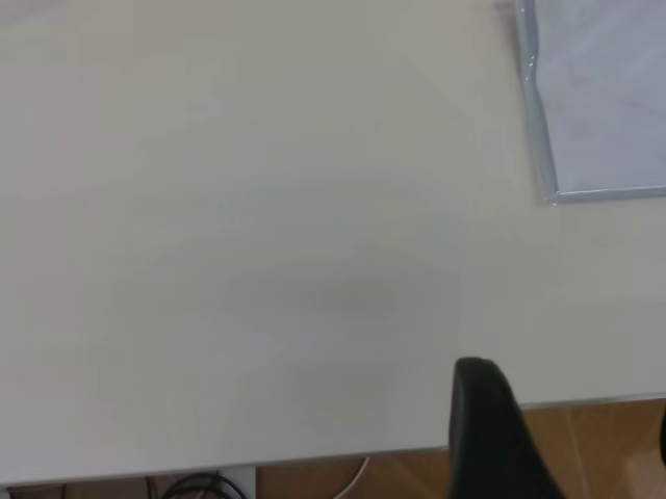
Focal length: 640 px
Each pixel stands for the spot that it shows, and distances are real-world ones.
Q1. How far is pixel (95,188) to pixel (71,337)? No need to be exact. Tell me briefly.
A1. The distance is about 5 inches.

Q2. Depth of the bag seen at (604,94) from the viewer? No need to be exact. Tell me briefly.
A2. Roughly 23 inches.

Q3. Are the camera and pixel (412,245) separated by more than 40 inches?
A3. no

